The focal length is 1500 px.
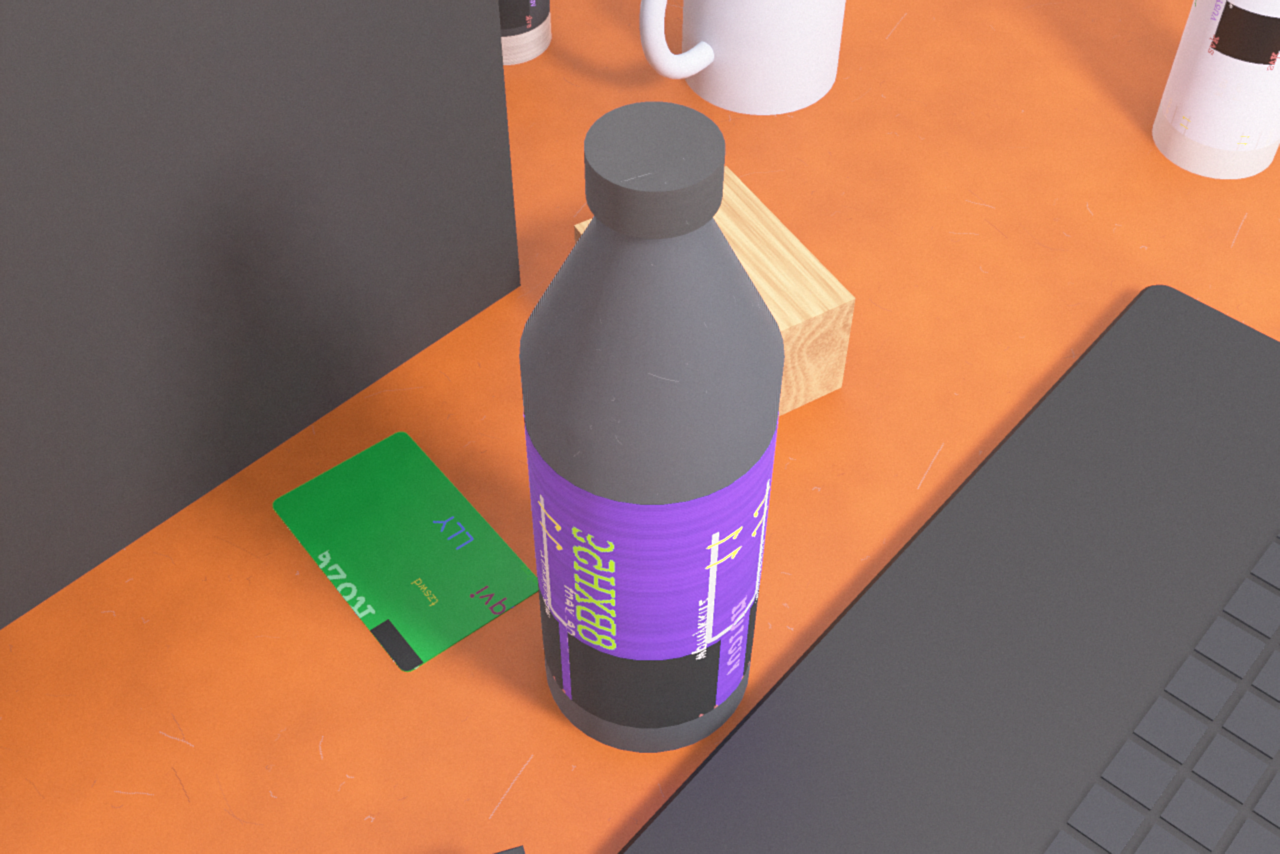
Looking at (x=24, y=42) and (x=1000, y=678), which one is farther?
(x=1000, y=678)

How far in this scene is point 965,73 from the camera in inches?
26.46

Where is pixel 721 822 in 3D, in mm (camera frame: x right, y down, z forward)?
(23, 112, 425)

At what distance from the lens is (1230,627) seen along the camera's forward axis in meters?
0.466

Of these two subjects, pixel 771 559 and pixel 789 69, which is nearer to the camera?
pixel 771 559

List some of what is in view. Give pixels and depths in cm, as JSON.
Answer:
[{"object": "bottle", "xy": [650, 441], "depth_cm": 34.3}]

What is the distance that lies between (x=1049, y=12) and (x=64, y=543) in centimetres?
49.5

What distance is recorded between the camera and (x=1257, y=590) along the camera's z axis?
1.560ft

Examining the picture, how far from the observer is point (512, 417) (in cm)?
53.9

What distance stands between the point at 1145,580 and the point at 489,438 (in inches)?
8.89

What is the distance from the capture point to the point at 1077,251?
59.6 centimetres

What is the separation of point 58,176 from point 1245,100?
0.445 meters

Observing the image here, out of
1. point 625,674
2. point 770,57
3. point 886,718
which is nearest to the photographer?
point 625,674

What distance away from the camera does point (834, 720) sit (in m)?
0.446

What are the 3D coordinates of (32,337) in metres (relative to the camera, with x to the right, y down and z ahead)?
(-0.172, -0.025, 0.424)

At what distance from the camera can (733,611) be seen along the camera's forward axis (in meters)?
0.411

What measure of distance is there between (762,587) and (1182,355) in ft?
0.598

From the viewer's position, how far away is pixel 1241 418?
20.61 inches
